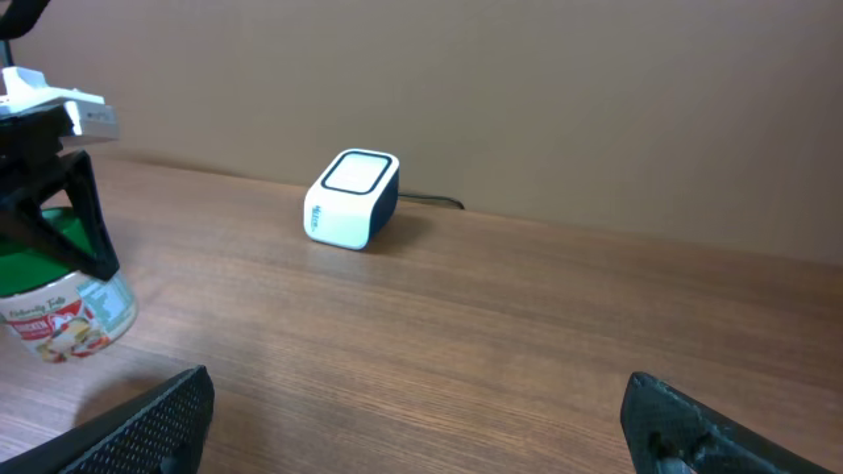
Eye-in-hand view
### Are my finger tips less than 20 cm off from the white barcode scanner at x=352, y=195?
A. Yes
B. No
B

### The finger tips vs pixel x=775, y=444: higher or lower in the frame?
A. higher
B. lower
A

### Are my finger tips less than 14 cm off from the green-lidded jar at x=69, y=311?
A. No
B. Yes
A

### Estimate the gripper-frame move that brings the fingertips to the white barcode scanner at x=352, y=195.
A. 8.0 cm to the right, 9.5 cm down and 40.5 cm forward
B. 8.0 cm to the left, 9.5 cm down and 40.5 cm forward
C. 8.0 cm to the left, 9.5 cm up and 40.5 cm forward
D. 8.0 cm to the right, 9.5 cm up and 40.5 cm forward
B

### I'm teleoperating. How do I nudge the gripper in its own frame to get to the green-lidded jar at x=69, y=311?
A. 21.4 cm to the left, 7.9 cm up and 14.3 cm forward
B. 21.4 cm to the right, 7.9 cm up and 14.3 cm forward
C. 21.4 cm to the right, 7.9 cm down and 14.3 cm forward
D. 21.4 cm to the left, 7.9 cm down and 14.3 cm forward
D

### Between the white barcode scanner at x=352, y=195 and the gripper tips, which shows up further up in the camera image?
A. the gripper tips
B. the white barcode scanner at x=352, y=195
B

